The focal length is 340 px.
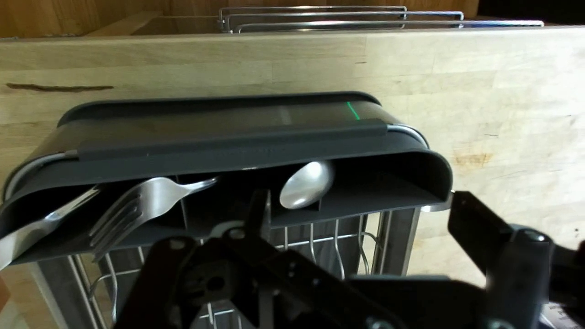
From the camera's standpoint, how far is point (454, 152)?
1.490 feet

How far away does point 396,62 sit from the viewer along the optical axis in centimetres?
36.5

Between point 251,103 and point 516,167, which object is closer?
point 251,103

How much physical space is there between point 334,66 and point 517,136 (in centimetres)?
30.2

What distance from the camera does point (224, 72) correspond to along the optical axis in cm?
32.2

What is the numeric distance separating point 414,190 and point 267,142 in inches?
5.10

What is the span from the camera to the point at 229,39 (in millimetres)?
309

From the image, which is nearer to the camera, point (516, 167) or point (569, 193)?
point (516, 167)

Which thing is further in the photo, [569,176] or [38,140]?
[569,176]

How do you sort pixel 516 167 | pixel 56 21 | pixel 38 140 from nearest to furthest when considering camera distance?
1. pixel 38 140
2. pixel 516 167
3. pixel 56 21

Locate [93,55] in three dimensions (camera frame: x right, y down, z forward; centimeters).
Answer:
(-17.3, -9.4, 28.7)

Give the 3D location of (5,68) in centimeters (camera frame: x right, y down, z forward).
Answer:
(-23.9, -8.0, 27.7)

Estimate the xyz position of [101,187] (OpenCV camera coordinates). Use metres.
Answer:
(-0.129, 0.014, 0.224)

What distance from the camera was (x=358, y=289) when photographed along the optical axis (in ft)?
0.289

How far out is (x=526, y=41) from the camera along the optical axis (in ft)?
1.301

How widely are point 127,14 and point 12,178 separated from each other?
1.027 m

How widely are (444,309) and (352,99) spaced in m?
0.249

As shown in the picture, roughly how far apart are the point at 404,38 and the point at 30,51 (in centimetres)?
34.3

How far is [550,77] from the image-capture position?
433 mm

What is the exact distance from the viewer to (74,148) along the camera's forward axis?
210 mm

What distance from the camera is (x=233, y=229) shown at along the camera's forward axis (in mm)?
115

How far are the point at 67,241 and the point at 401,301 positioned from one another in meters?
0.207

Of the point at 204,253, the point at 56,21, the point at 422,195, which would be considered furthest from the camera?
the point at 56,21
